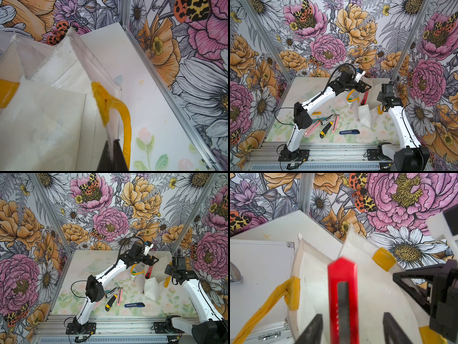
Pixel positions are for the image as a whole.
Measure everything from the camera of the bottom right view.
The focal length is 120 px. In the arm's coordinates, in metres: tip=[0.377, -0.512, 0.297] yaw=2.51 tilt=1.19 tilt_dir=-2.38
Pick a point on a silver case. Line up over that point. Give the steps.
Silver case: at (235, 285)
Spot straight below the gripper: (354, 320)
Offset right in the image: about -0.143 m
Offset up in the image: about 0.060 m
Image right, in the arm's axes = (cos(yaw), sin(yaw)) = (cos(2.51), sin(2.51)) = (-0.807, 0.590)
Image up, in the arm's axes = (-sin(yaw), cos(yaw)) = (-0.590, -0.807)
Move = offset right * image right + offset up * image up = -0.143 * (-0.807, 0.590) + 0.060 * (-0.590, -0.807) = (0.080, -0.133) m
Target = tip + move = (0.377, -0.512) + (0.080, -0.133) = (0.457, -0.645) m
Length of the move = sqrt(0.080^2 + (-0.133)^2) = 0.155 m
Lined up already (within 0.02 m)? 0.155 >= 0.02, so no
